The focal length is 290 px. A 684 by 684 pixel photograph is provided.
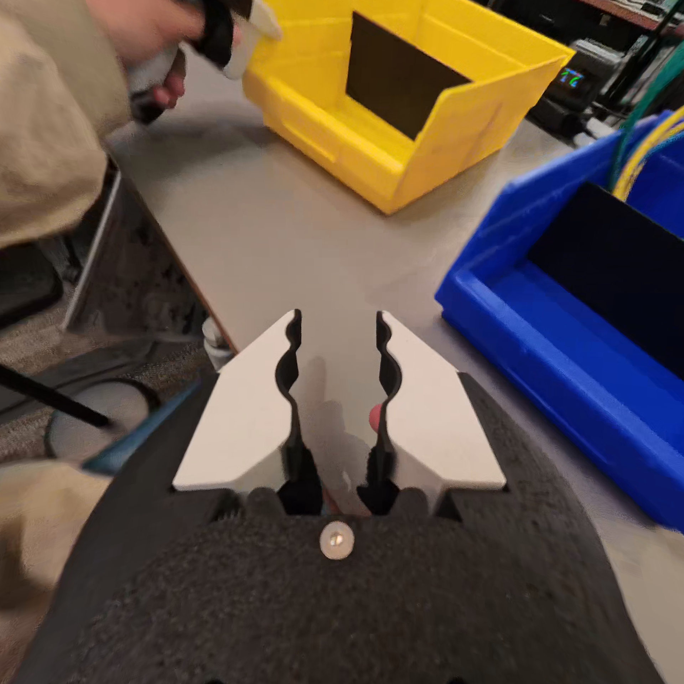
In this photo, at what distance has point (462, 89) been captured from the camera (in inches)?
7.84

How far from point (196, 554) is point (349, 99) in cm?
48.4

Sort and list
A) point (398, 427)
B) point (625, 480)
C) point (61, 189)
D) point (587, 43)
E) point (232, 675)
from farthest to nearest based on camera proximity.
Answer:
point (587, 43), point (61, 189), point (625, 480), point (398, 427), point (232, 675)

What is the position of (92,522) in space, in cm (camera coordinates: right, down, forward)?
(-4.9, 3.5, 5.6)

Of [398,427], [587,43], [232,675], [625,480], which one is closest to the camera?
[232,675]

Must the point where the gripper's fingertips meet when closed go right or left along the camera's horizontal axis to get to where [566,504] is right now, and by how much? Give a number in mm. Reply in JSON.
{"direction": "right", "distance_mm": 46}

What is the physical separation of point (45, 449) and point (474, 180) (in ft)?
3.445

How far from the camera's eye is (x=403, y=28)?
375mm

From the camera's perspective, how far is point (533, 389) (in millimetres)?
174

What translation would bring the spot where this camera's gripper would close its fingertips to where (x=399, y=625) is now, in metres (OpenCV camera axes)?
(0.009, 0.055, -0.112)

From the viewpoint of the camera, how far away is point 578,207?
9.17 inches

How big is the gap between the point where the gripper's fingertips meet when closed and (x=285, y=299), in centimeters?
7.5

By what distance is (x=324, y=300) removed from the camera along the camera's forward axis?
0.719ft

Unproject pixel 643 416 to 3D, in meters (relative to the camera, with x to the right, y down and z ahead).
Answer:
(0.223, 0.056, 0.213)

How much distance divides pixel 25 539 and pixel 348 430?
0.579 ft

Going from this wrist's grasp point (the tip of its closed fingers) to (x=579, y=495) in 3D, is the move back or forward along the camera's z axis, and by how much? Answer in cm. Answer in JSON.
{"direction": "forward", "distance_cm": 2.5}

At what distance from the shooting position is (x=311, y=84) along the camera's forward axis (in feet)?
1.088

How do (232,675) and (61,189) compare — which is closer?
(232,675)

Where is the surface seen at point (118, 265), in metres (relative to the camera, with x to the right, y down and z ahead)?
(-0.355, -0.122, 0.456)

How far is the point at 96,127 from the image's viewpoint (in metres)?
0.211

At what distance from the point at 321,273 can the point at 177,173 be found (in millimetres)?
167

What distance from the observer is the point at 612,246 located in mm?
228

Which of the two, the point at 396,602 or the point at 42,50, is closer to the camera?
the point at 396,602

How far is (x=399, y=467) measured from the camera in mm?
70

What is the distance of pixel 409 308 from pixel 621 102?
2.787 meters

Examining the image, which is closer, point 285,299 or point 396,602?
point 396,602

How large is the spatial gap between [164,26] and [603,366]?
0.419 metres
